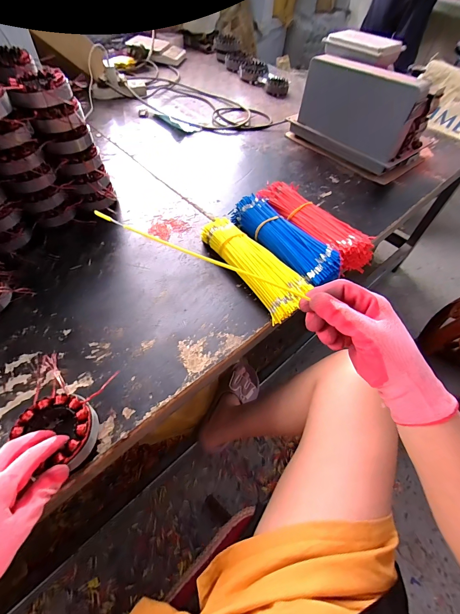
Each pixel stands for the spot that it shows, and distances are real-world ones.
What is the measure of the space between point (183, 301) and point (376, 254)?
1175 mm

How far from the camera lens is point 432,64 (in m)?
1.362

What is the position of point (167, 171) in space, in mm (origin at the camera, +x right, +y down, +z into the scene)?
(-156, -338, 733)

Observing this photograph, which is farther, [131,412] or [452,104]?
[452,104]

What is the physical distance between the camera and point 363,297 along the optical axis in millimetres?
280

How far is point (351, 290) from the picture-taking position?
0.283 m

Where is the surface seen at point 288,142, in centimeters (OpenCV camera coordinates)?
(17.4, -48.9, 87.3)

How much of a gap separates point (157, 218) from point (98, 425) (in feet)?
1.390

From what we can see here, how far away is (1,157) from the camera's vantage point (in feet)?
1.534

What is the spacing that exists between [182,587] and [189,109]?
1.178m

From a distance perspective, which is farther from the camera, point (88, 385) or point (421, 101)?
point (421, 101)

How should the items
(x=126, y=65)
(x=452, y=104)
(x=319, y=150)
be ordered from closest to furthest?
(x=319, y=150) → (x=126, y=65) → (x=452, y=104)

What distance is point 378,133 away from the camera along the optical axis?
70.9cm

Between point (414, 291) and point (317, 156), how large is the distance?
826 millimetres

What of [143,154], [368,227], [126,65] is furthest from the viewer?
[126,65]

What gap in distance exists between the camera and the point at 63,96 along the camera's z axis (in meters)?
0.469

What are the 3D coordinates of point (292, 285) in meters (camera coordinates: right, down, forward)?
(0.102, -0.034, 0.476)

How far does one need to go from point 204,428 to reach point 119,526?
34.3cm

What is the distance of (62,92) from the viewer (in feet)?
1.534

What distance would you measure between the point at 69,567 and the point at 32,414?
2.019 feet

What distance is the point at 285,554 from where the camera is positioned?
0.375 m

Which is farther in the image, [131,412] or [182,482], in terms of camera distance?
[182,482]

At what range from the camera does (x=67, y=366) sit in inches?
16.33
